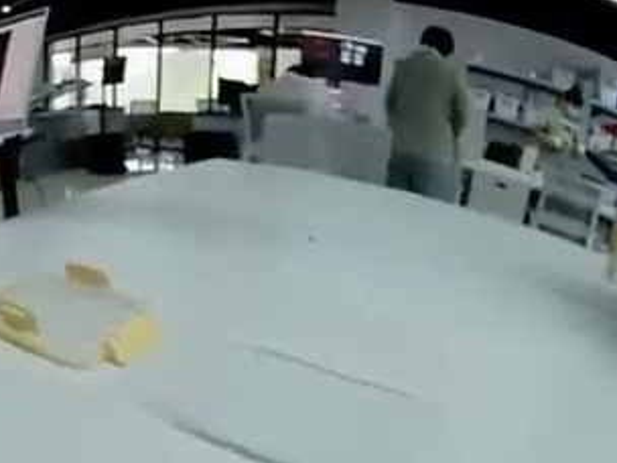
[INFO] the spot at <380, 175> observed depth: 1.53 m
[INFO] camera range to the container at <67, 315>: 0.35 m
